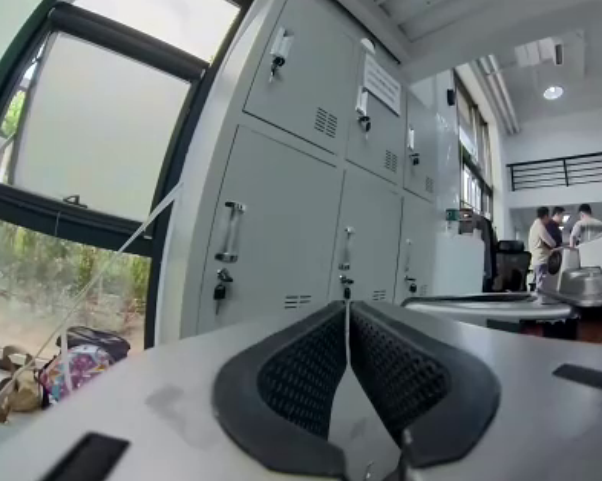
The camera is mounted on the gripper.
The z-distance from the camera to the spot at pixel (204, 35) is 3.1 ft.
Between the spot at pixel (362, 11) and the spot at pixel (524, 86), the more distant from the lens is the spot at pixel (524, 86).
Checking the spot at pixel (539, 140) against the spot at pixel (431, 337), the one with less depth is the spot at pixel (431, 337).
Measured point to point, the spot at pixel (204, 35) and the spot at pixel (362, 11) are 3.5 ft apart.
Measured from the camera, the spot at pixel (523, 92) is 10.6 ft away.
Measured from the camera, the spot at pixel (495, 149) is 14.4 ft away.
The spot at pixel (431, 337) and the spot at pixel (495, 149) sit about 22.9 ft from each other.
